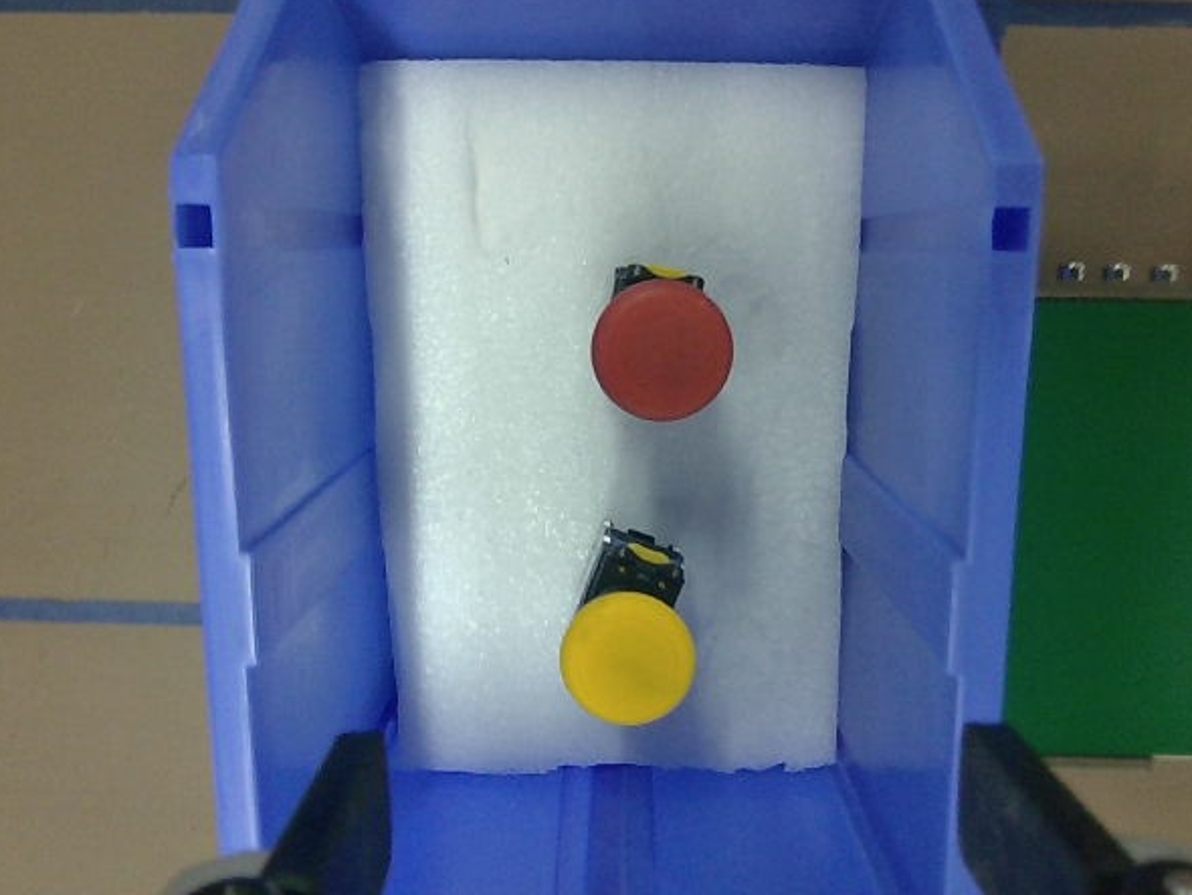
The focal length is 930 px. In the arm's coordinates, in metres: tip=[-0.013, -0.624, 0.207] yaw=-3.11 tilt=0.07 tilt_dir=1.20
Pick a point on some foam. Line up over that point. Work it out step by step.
Foam: pixel (518, 178)
Where the gripper would land: (642, 492)
Error right in the image ≈ -0.042 m
Error up in the image ≈ 0.108 m
Image right, in the arm's axes = (cos(yaw), sin(yaw)) = (cos(-3.11), sin(-3.11)) = (-1.000, -0.032)
Image up, in the arm's axes = (-sin(yaw), cos(yaw)) = (0.032, -1.000)
Move = error right × image right + error up × image up = -0.042 × (-1.000, -0.032) + 0.108 × (0.032, -1.000) = (0.045, -0.107) m
Goal = tip + move = (-0.013, -0.624) + (0.045, -0.107) = (0.032, -0.731) m
Distance to move = √(0.045² + (-0.107)²) = 0.116 m
Lined up before moving (within 0.02 m)? 0.116 ≥ 0.02, so no
